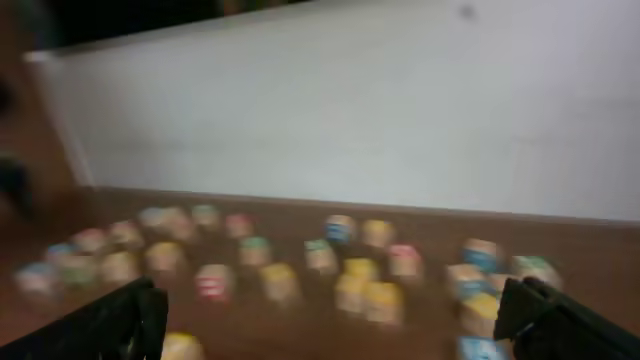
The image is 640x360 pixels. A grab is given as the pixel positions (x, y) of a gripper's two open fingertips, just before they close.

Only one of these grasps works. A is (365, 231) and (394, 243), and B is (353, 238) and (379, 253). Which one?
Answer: A

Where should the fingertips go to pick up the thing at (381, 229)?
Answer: [[359, 235], [393, 243]]

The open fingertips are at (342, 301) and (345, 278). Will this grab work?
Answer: No

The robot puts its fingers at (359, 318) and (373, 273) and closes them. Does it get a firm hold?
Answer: Yes

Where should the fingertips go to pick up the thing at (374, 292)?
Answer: [[333, 294], [402, 301]]

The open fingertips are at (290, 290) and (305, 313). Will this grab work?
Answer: No

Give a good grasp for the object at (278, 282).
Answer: [[255, 285], [303, 290]]

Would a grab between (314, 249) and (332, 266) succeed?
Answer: Yes

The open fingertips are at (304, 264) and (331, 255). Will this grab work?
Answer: Yes

